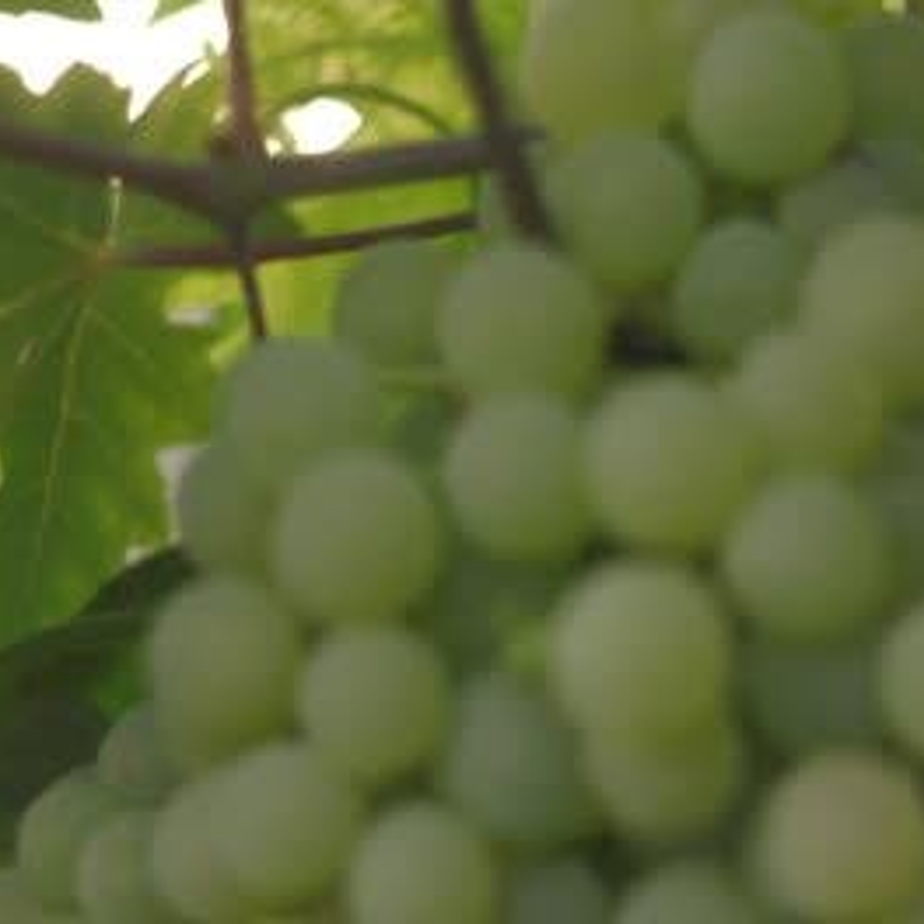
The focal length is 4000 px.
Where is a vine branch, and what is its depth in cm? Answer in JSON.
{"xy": [292, 246], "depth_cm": 52.2}
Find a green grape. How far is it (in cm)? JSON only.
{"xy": [222, 670], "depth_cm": 41.6}
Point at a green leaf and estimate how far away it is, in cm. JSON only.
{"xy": [5, 722], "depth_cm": 54.4}
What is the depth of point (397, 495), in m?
0.411
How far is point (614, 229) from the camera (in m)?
0.420
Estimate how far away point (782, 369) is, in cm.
40.1
